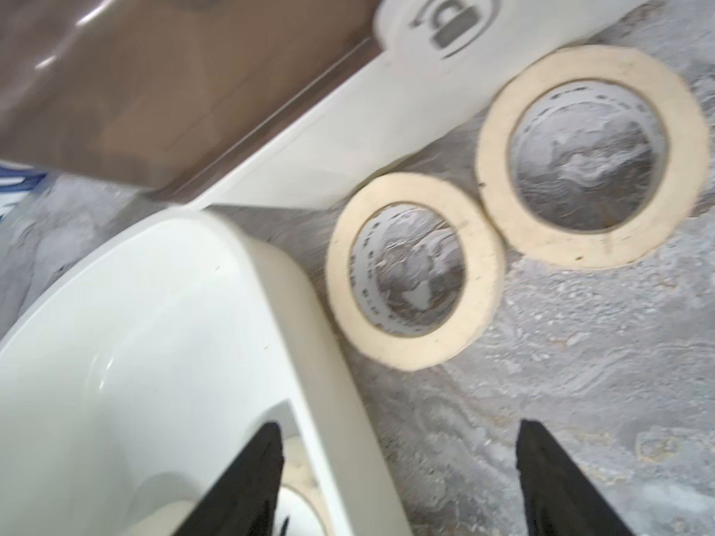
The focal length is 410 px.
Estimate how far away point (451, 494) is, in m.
0.268
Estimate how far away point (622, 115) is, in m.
0.245
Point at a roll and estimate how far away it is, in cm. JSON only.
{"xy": [605, 64], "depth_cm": 22.0}
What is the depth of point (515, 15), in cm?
18.2
